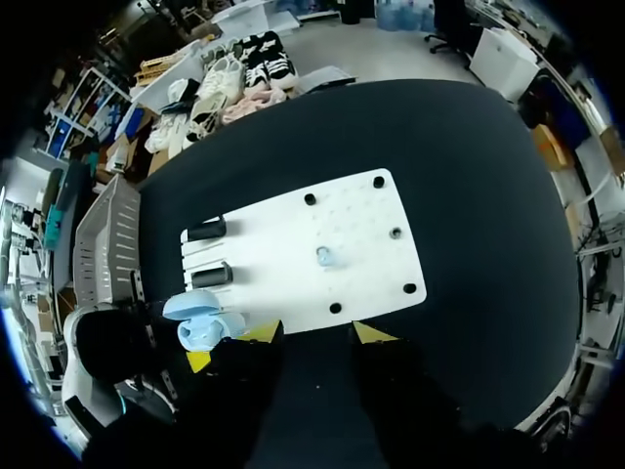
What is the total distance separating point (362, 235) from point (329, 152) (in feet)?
0.388

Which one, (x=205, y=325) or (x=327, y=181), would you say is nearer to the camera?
(x=205, y=325)

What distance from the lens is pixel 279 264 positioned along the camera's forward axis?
22.7 centimetres

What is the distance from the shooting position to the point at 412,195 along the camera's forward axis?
22.1cm

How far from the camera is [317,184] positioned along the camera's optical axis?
0.769 feet

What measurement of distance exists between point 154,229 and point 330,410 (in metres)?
0.399

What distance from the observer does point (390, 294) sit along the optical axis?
7.99 inches

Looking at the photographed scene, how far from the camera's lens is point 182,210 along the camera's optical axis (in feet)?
0.907

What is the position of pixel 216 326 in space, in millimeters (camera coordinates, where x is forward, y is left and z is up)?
(114, 65, -52)

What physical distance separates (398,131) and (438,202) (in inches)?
4.48

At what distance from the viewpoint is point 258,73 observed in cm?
53.9

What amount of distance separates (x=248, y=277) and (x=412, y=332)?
0.656 ft

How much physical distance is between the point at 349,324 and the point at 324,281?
55 mm

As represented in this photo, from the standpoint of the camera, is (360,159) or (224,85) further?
(224,85)

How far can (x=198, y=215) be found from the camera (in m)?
0.268

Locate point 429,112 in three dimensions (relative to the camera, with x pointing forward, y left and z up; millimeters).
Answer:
(235, -173, 205)

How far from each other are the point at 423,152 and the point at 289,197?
0.609ft

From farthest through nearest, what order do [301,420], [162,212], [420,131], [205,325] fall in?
[162,212]
[420,131]
[301,420]
[205,325]

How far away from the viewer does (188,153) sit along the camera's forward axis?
29.7 cm

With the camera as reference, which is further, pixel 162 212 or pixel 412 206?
pixel 162 212

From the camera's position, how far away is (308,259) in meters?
0.223

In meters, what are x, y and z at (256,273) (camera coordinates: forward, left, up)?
(0.230, 0.070, -0.032)

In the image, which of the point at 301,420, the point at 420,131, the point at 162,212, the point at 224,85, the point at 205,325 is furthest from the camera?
the point at 224,85
